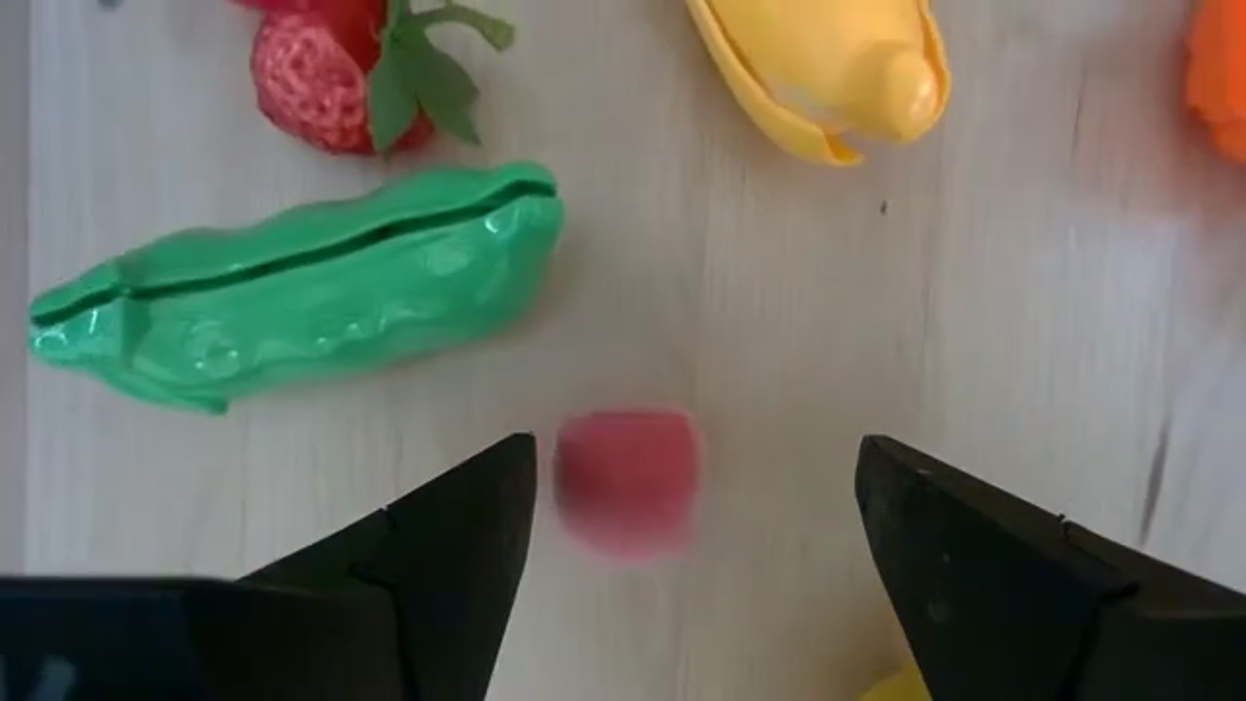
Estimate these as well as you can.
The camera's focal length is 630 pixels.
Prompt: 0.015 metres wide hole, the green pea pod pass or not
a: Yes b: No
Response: b

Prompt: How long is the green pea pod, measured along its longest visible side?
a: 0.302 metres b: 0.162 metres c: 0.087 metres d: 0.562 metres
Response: c

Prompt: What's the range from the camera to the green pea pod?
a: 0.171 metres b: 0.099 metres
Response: b

